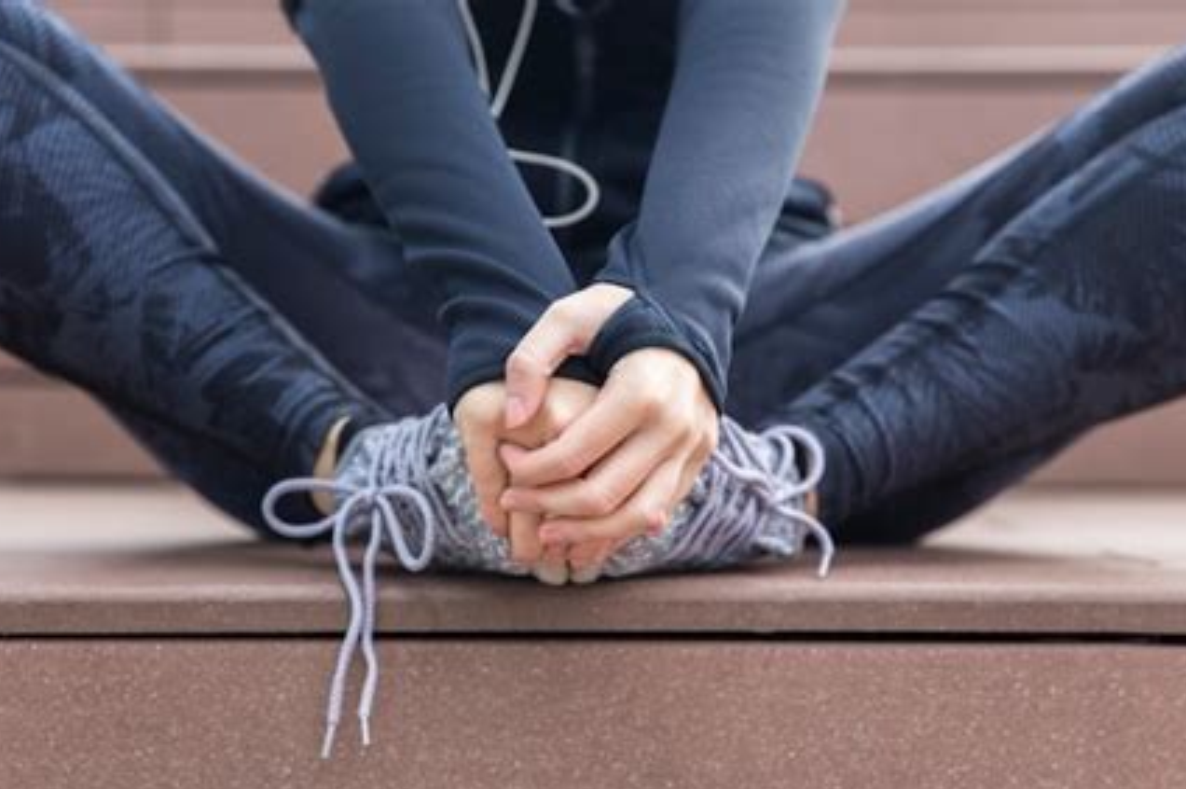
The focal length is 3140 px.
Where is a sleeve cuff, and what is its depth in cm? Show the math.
Position in the image: (653, 334)
Opposite edges: (605, 323), (723, 373)
Size in the image = √((723 − 605)² + (373 − 323)²) = 128 px
Actual size ≈ 7.8 cm
Depth = focal length × actual size / size in the image = 3140 × 7.8 / 128 = 191.3 cm
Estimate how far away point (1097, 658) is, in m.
2.001
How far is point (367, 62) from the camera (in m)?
2.108
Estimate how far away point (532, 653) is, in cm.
199.7
